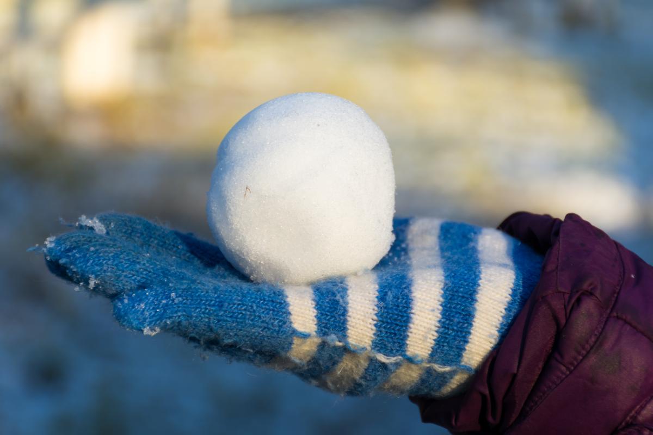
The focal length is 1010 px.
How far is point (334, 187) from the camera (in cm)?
38.0
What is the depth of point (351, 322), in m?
0.374
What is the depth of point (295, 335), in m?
0.369
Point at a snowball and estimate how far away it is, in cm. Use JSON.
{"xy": [303, 190], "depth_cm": 37.7}
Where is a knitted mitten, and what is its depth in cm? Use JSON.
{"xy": [319, 319], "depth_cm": 37.1}
